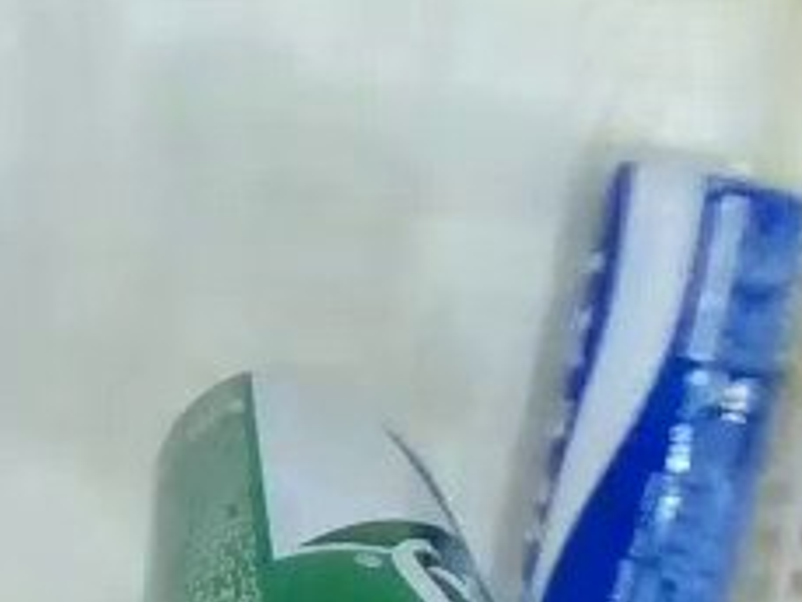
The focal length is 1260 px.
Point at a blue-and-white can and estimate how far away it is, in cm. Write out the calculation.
Location: (667, 439)
Opposite edges: (563, 414), (757, 459)
Size in the image = √((757 - 563)² + (459 - 414)²) = 199 px
Real size ≈ 4.8 cm
Distance from the camera = focal length · real size / size in the image = 1260 · 4.8 / 199 = 30.4 cm
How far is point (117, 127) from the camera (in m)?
0.301
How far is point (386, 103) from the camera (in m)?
0.311
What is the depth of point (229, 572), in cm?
16.0
